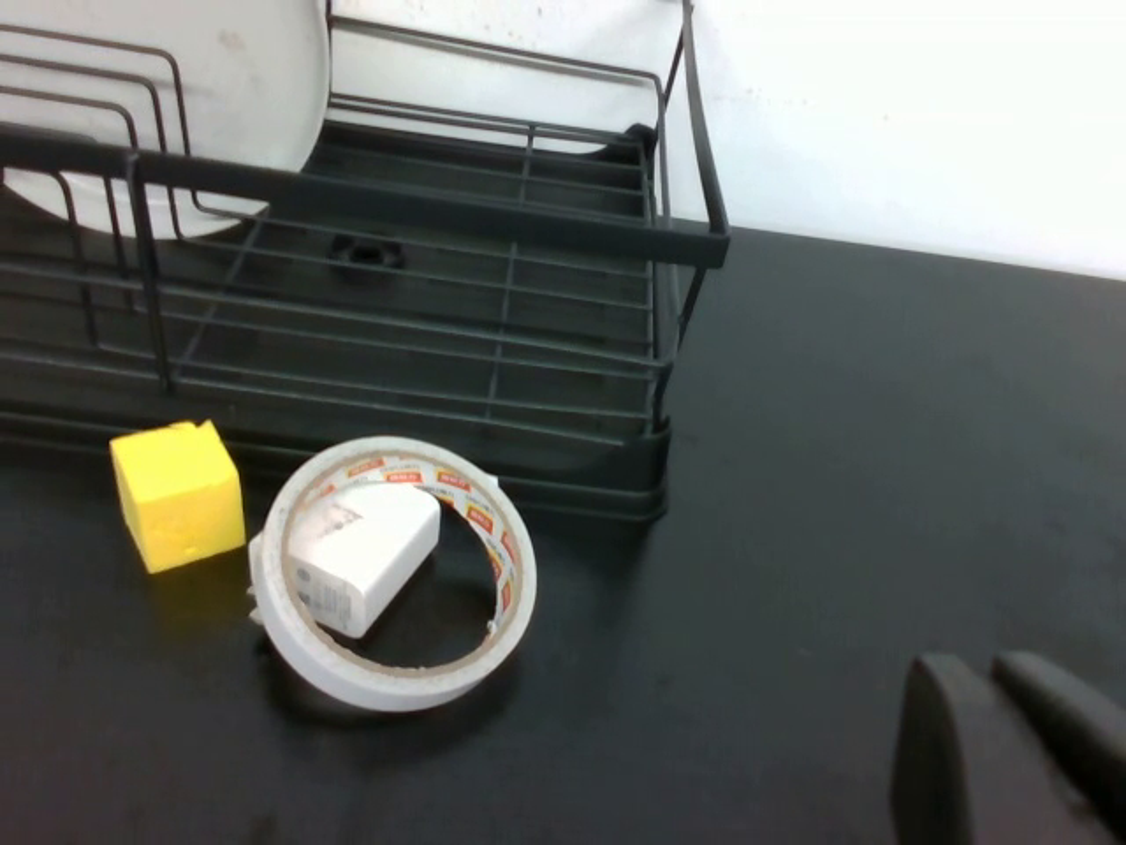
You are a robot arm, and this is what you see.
Measured horizontally, which side edge of the photo is a longer distance from the white tape roll: right or left?

right

After turning this image a quarter turn clockwise, is the yellow cube near x=178, y=476 above or below the white tape roll?

above

In top-left-origin pixel coordinates, would checking whether the y of the yellow cube near x=178, y=476 is below the y of the white tape roll numerically return true?

yes

If the ratio of the length of the white tape roll to the length of the yellow cube near x=178, y=476 were reported as greater than 1, would that be an error?

no

